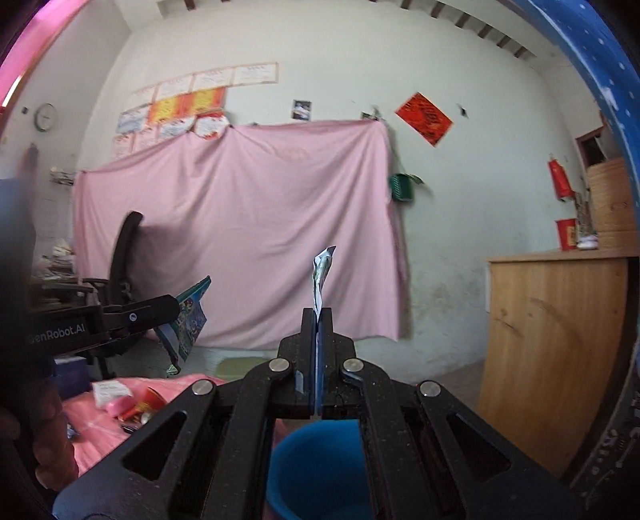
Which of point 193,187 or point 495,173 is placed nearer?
point 193,187

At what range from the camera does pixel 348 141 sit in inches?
44.47

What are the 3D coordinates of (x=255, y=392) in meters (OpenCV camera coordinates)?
(-0.017, 0.039, 0.061)

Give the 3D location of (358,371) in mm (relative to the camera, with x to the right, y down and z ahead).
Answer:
(13, 36, 68)

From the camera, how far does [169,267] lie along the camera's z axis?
3.366ft

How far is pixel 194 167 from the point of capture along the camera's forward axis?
3.509 feet

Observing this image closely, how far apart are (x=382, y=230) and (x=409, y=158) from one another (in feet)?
1.571

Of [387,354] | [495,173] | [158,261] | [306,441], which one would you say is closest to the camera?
[306,441]

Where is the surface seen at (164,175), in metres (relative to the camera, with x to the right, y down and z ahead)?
(-0.778, -0.410, 1.043)

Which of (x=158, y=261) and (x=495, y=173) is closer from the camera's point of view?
(x=158, y=261)

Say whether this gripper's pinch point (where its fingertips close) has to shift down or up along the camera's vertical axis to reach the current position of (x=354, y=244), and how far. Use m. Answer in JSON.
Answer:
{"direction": "up", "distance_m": 0.084}

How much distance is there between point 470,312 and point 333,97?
57.35 inches

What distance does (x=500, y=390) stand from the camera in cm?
40.8

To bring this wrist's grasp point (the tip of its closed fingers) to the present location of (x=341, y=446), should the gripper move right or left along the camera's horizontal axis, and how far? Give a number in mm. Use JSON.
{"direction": "right", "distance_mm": 42}

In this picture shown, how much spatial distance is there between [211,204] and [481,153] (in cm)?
166.7

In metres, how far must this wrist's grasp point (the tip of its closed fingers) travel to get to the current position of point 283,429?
0.441

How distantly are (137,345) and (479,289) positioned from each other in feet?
6.443

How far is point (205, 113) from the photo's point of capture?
3.611 feet

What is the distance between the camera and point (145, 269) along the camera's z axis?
100.6 cm

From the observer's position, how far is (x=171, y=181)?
1.046 meters

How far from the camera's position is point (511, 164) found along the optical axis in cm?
128.6

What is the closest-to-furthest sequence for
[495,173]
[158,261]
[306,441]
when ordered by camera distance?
[306,441]
[158,261]
[495,173]

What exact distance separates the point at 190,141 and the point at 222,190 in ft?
1.185

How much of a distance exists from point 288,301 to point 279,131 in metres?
0.829

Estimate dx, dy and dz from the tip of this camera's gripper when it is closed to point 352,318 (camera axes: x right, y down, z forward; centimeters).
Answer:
(16.8, 25.6, 97.0)

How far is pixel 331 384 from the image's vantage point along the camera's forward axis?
0.218ft

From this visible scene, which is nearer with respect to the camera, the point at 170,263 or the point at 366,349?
the point at 170,263
